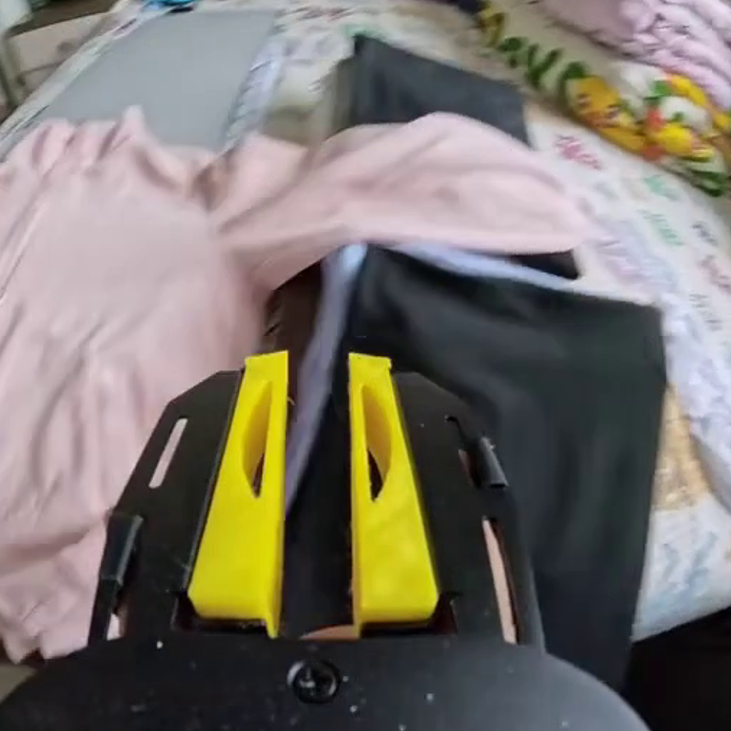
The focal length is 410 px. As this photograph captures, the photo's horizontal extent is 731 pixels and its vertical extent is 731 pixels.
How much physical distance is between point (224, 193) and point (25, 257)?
0.30 meters

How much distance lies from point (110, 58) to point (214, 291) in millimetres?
1010

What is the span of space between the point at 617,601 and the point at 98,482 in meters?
0.43

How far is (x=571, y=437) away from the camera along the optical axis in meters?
0.28

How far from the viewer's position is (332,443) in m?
0.32

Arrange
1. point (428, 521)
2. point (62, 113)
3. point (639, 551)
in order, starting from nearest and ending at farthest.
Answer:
1. point (428, 521)
2. point (639, 551)
3. point (62, 113)

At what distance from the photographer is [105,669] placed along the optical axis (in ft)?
0.13

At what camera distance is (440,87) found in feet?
1.79

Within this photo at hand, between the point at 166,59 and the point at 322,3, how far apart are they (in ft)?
2.48

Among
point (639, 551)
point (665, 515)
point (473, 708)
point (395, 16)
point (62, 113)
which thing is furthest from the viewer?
point (395, 16)

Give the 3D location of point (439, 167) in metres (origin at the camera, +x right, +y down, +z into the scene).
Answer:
(0.093, -0.239, 0.463)

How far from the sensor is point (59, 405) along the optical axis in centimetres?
33.0

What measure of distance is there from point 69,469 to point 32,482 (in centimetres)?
4.8

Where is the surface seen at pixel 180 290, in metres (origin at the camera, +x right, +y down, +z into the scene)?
(-0.204, -0.084, 0.418)

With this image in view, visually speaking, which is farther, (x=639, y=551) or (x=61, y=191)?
(x=61, y=191)

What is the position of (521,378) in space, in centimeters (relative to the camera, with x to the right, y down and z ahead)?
(11.7, 0.9, 29.5)

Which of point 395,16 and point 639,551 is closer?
point 639,551

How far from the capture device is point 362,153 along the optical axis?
457 millimetres

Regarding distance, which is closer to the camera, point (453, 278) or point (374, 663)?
point (374, 663)

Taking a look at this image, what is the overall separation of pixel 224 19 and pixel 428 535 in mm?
1521

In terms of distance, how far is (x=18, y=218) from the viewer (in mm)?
458

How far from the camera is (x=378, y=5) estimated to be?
3.925 ft

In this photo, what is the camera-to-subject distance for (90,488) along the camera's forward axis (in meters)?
0.30
